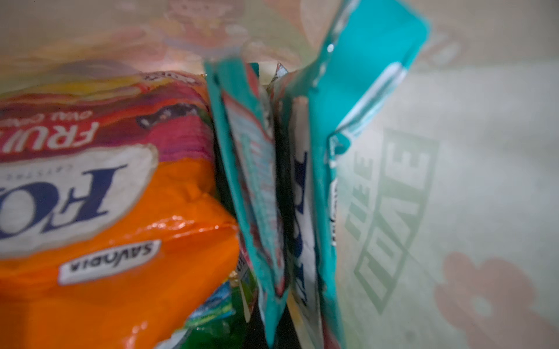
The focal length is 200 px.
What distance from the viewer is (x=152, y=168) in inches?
2.61

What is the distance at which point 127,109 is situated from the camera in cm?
7.5

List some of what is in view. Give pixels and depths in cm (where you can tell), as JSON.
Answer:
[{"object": "orange packet", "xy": [114, 247], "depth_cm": 5.9}, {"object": "green packet", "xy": [218, 320]}]

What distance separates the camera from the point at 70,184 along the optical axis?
61 millimetres

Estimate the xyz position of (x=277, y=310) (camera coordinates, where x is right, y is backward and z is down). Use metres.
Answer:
(0.003, -0.071, 0.041)

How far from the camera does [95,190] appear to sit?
0.061 metres

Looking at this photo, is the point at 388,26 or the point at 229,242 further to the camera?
the point at 229,242

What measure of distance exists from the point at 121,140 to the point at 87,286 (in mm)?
44

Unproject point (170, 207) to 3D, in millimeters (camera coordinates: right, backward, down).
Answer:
(-32, -64, 6)

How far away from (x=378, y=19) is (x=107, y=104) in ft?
0.308

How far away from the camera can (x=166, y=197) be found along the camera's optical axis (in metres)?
0.065

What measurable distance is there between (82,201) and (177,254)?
0.032 metres

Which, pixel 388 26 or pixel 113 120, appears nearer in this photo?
pixel 388 26

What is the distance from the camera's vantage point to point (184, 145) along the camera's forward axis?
0.071 meters

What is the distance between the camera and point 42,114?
0.071 metres

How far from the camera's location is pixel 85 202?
0.060 metres

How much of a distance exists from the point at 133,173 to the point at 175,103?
0.101ft
